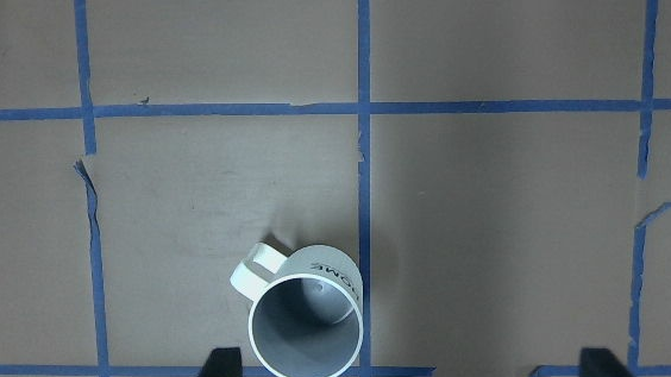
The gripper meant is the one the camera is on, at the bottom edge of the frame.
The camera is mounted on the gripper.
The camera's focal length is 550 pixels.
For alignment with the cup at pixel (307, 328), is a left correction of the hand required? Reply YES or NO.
YES.
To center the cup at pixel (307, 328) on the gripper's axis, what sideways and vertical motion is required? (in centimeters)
You'd move 6.2 centimeters left and 11.9 centimeters down.
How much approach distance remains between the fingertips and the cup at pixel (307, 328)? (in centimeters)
Looks like 30.8 centimeters.
